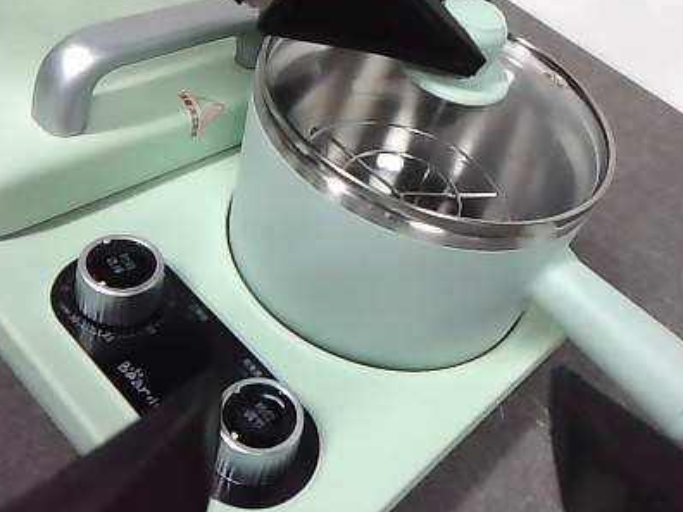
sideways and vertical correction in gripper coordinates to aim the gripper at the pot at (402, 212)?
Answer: The sideways and vertical offset from the gripper's axis to the pot at (402, 212) is 0.6cm to the right and 2.9cm down.
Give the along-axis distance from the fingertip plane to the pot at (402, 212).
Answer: Along the gripper's pointing direction, the pot at (402, 212) lies ahead of the fingertips by 15.4cm.
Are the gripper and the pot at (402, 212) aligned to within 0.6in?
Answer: No
